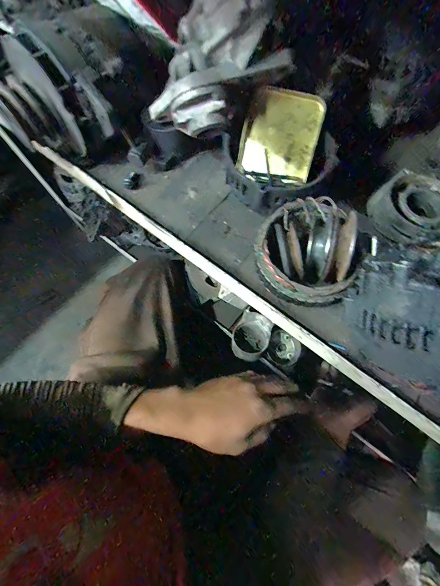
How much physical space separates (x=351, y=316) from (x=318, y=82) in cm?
30.1

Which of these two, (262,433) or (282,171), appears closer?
(262,433)

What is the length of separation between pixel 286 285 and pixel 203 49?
29.3 cm

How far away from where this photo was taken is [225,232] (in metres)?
0.398

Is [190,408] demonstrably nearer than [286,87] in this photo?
Yes

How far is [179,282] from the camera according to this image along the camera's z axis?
0.674 m

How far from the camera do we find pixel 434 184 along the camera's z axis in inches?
14.27

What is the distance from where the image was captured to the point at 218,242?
39.2cm

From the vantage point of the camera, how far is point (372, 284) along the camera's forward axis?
0.242 metres

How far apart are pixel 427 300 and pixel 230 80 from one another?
307 millimetres

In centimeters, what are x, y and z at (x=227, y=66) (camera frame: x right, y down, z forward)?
(0.8, -26.0, 30.5)

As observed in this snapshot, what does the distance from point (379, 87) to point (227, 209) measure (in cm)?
26.4

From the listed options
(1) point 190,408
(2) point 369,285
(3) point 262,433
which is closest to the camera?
(2) point 369,285

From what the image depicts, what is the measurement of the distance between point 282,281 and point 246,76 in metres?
0.239

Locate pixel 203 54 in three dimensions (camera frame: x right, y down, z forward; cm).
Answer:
(-1.9, -28.0, 31.2)

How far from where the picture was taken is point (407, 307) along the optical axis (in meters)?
0.214

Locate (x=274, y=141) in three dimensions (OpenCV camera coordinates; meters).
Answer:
(0.076, -0.210, 0.369)

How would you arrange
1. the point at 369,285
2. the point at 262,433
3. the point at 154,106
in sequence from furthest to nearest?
the point at 154,106 > the point at 262,433 > the point at 369,285

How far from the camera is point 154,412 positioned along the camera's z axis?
0.289 m

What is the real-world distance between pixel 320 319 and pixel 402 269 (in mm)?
142

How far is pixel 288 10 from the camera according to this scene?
0.262 metres

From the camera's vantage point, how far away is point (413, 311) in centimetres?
21.2

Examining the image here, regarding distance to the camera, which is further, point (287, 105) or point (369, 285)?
point (287, 105)
